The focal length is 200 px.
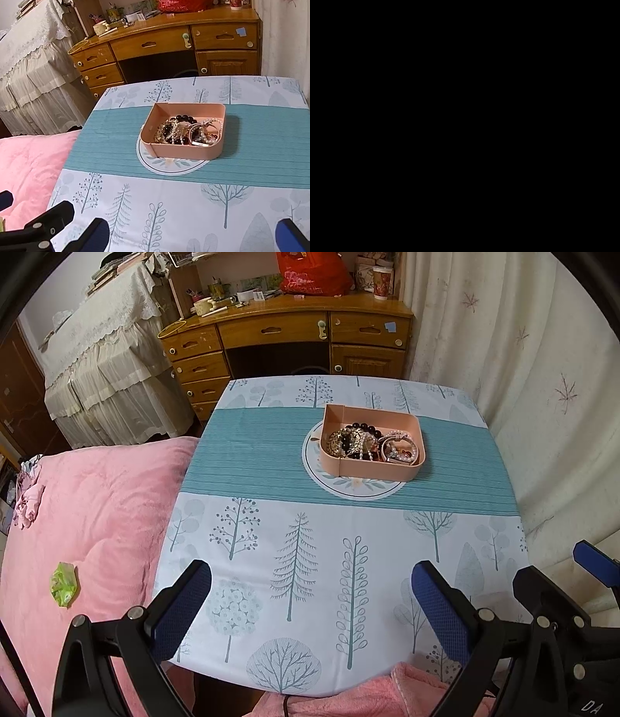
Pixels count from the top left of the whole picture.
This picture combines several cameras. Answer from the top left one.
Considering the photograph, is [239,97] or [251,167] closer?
[251,167]

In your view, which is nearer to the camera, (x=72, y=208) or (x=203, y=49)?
(x=72, y=208)

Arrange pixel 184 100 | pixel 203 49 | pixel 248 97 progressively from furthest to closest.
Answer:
pixel 203 49 > pixel 184 100 > pixel 248 97

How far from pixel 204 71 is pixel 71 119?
3.749ft

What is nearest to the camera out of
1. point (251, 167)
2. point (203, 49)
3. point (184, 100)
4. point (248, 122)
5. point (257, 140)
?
point (251, 167)

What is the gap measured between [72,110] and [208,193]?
139.0 cm

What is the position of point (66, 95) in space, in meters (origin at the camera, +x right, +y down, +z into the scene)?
(-0.680, -0.251, 1.394)

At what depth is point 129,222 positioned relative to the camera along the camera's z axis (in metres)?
0.35

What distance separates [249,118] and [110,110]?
418 mm

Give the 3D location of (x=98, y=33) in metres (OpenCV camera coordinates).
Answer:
(-0.402, -0.631, 1.198)

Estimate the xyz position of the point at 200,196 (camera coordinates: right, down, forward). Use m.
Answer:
(0.083, 0.128, 0.336)

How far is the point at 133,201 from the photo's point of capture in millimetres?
376

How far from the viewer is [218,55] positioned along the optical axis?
0.98 metres

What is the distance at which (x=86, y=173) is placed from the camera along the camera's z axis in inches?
18.71

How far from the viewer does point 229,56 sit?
960 mm

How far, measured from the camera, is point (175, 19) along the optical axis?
97.2 centimetres

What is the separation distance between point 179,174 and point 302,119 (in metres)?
0.32

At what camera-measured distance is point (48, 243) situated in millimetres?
84

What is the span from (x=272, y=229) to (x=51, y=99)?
5.486ft

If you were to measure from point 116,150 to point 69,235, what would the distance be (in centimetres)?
23.6

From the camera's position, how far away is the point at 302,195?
0.868 ft

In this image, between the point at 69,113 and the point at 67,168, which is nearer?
the point at 67,168

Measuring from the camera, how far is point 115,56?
3.859 ft
